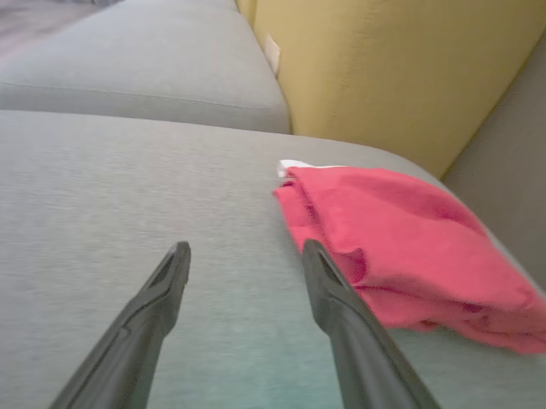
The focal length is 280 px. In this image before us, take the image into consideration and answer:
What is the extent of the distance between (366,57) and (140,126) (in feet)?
1.115

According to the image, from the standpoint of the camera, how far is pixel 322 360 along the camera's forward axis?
0.148m

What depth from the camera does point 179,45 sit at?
627 mm

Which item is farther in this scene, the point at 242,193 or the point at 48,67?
the point at 48,67

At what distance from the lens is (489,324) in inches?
6.54

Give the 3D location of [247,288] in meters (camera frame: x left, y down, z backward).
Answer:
(0.015, 0.052, -0.168)

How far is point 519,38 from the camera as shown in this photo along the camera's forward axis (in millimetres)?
443

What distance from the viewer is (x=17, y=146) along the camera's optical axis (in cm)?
22.0

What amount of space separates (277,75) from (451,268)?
727mm

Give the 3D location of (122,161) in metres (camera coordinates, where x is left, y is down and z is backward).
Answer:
(0.132, -0.038, -0.236)

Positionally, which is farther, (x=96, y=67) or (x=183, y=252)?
(x=96, y=67)

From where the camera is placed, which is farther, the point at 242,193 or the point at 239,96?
the point at 239,96

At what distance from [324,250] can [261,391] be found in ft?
0.273

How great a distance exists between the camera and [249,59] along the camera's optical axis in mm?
709

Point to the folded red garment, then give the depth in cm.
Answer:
[412,255], 15.4 cm

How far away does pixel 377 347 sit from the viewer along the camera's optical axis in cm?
6.5

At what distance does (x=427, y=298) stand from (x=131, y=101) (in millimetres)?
507

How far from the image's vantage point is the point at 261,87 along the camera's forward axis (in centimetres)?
58.3
